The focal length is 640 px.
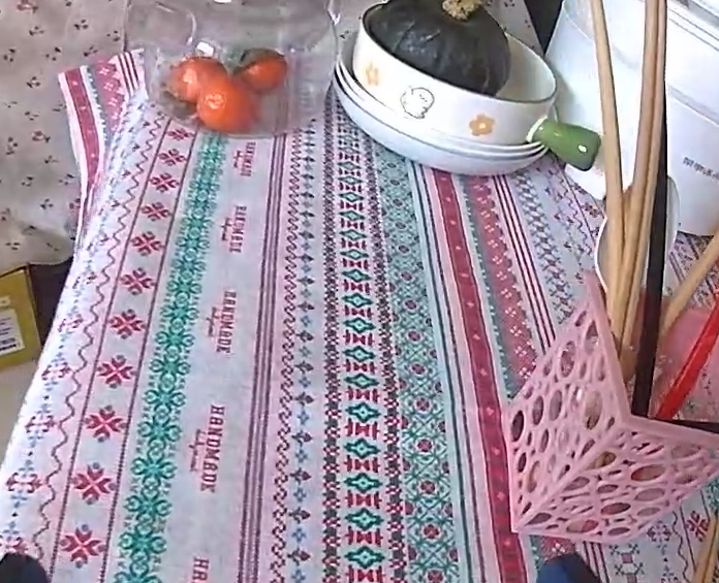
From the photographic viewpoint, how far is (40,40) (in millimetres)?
462

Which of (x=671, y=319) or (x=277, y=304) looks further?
(x=277, y=304)

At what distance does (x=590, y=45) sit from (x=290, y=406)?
34.7 cm

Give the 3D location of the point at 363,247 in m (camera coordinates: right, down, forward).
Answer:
(0.002, -0.026, 0.372)

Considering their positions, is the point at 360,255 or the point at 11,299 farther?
the point at 11,299

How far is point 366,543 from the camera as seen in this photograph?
24.9 centimetres

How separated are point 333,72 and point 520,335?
23.3 centimetres

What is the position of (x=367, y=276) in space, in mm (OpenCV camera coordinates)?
(4, -9, 355)

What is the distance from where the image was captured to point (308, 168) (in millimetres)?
411

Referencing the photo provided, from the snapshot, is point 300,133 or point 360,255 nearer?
point 360,255

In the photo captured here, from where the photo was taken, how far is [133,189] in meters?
0.360

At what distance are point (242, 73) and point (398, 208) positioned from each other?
0.138m

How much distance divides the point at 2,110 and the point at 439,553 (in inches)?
19.43

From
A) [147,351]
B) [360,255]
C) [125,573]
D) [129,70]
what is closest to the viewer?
[125,573]

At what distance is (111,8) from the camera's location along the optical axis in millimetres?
476

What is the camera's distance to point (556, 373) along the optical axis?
26.6 centimetres

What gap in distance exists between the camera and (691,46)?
368 mm

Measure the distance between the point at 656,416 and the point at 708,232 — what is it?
0.286m

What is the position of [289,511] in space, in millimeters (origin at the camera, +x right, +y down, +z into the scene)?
(-28, 91, 251)

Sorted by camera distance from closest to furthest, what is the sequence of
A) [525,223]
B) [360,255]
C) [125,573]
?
[125,573] → [360,255] → [525,223]

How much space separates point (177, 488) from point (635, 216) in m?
0.207

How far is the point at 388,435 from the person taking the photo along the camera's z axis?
289 millimetres

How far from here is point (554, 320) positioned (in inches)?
14.65
